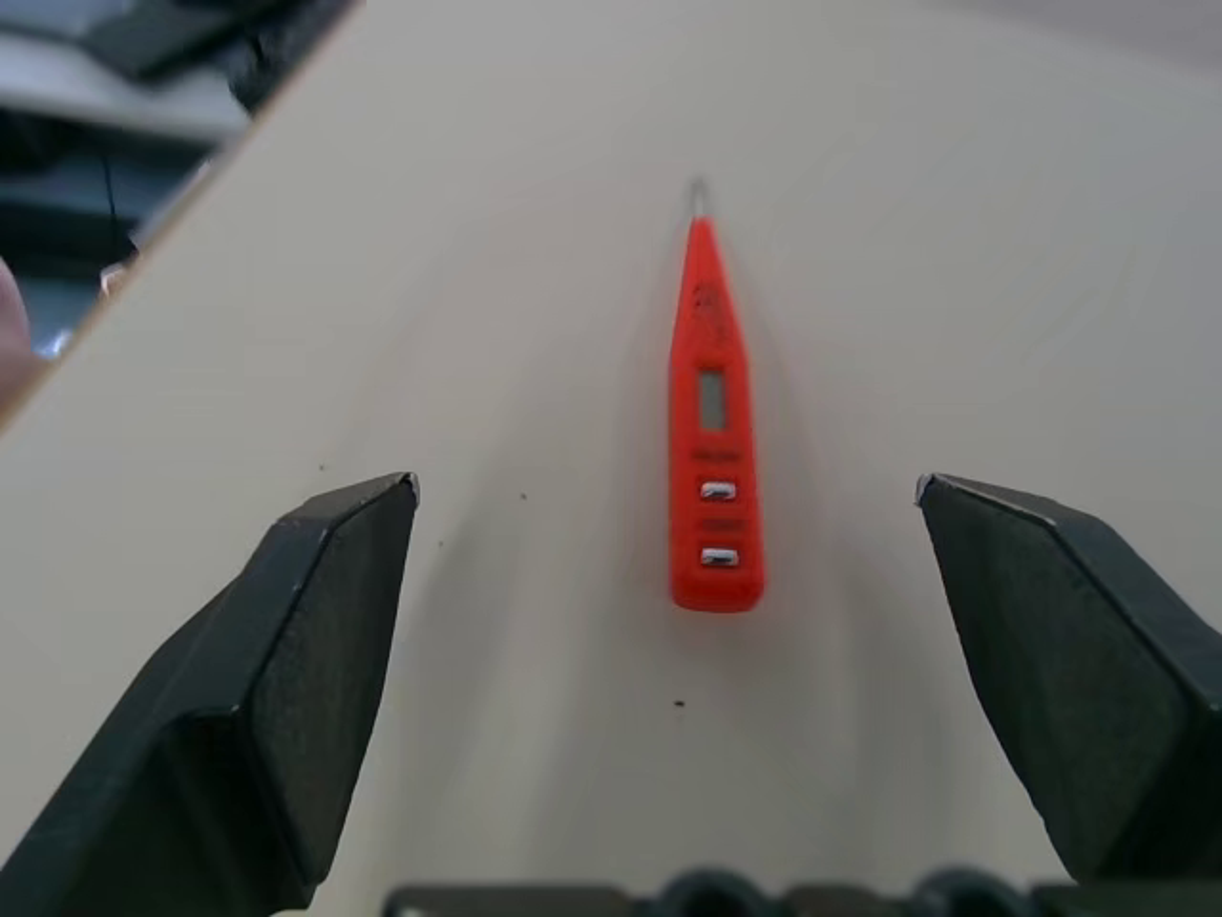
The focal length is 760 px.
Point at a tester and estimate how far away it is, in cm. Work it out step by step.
Position in the image: (713, 444)
Edges: (668, 411), (750, 409)
Span in the image = √((750 − 668)² + (411 − 409)²) = 82 px
Physical span ≈ 1.7 cm
Depth = focal length × physical span / span in the image = 760 × 1.7 / 82 = 15.8 cm
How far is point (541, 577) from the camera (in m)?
0.141
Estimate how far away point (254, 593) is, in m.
0.066
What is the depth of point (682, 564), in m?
0.134
